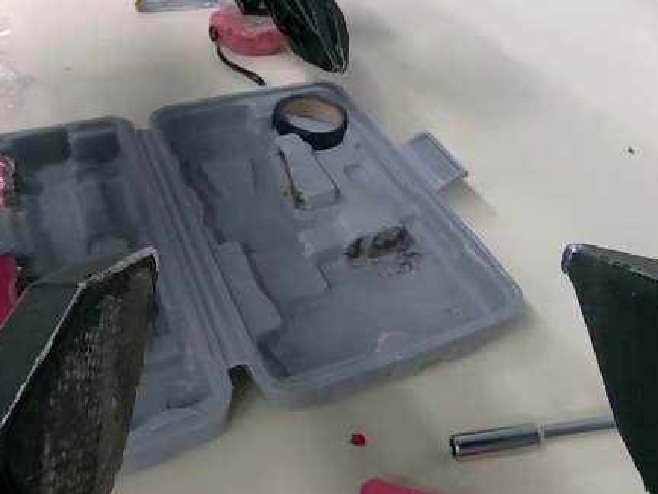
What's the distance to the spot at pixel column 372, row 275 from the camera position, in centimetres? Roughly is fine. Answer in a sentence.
In camera coordinates, the spot at pixel column 372, row 275 has a depth of 27 cm.
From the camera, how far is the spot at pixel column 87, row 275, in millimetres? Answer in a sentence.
The z-distance from the camera to the spot at pixel column 87, row 275 is 77 mm.
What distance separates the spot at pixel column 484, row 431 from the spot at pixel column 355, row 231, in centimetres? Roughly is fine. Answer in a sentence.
The Euclidean distance from the spot at pixel column 484, row 431 to the spot at pixel column 355, row 231 measures 11 cm.
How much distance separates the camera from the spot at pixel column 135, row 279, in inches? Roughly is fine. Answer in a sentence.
The z-distance from the camera to the spot at pixel column 135, row 279 is 4 in.
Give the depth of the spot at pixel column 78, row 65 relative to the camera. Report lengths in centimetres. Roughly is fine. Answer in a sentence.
Measured from the camera, the spot at pixel column 78, row 65 is 40 cm away.
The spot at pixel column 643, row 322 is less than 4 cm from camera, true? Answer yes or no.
No
